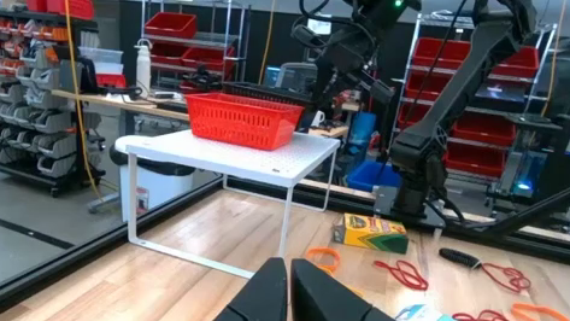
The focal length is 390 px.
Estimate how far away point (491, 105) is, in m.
3.445
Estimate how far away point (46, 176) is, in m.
2.747
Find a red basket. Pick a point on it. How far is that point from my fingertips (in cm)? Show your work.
Where the fingertips would meet: pixel (289, 279), depth ≈ 11.0 cm
Red basket: pixel (241, 121), depth ≈ 54.4 cm
Forward = object depth − fingertip depth = 54.4 − 11.0 = 43.4 cm
Right of the fingertips ≈ -2.7 cm
Down from the fingertips ≈ -14.4 cm
Distance = √(forward² + right² + down²) = √(43.4² + (-2.7)² + (-14.4)²) = 45.8 cm
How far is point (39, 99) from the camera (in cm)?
252.4
